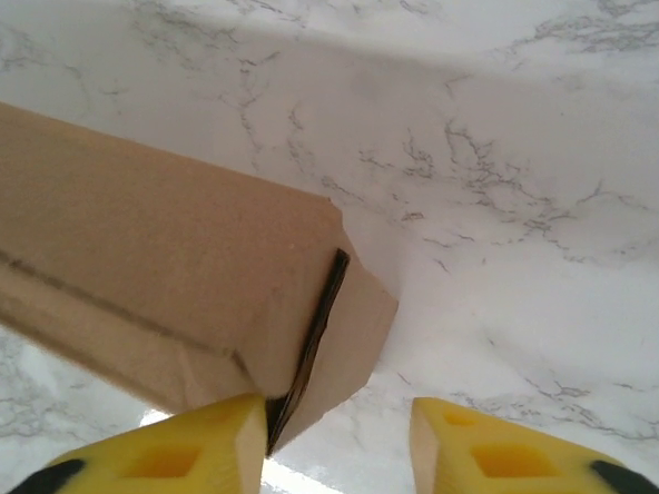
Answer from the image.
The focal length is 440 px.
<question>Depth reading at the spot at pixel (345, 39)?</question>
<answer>Maybe 29.1 centimeters.</answer>
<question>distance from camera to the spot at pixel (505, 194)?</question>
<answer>I'd estimate 25.6 centimeters.</answer>
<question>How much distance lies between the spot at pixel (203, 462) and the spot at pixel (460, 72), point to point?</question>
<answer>Best guess: 26.9 centimeters.</answer>
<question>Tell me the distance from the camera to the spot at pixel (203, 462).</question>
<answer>6.5 centimeters from the camera.</answer>
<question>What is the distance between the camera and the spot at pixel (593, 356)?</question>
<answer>It's 23.5 centimeters away.</answer>
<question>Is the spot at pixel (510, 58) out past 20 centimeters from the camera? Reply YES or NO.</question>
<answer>YES.</answer>
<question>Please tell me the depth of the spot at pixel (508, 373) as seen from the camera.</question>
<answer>I'd estimate 24.4 centimeters.</answer>
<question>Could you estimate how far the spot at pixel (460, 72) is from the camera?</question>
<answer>I'd say 27.1 centimeters.</answer>
